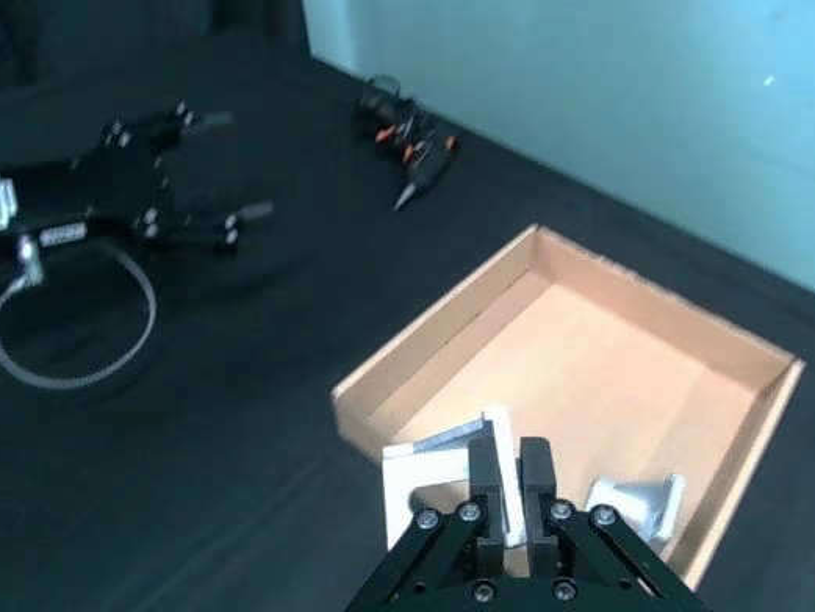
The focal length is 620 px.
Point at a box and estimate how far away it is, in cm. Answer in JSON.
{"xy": [645, 388], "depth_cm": 39.9}
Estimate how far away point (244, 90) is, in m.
0.69
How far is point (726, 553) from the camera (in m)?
0.32
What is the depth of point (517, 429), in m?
0.37
